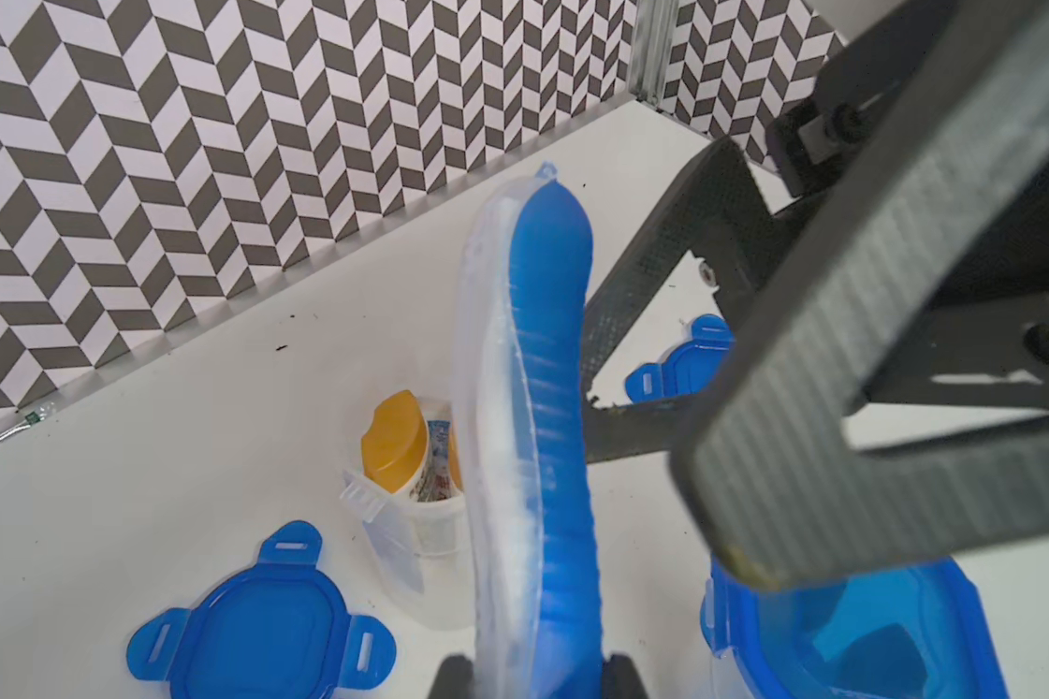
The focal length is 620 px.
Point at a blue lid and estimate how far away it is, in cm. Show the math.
Pixel: (866, 658)
Edge pixels: (747, 684), (1001, 679)
Span in the image = √((1001 - 747)² + (684 - 679)²) = 254 px
Actual span ≈ 7.7 cm
Distance from the camera = focal length × actual span / span in the image = 620 × 7.7 / 254 = 18.8 cm
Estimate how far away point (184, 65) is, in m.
0.404
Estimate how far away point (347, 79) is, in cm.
48.9
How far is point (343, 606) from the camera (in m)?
0.331
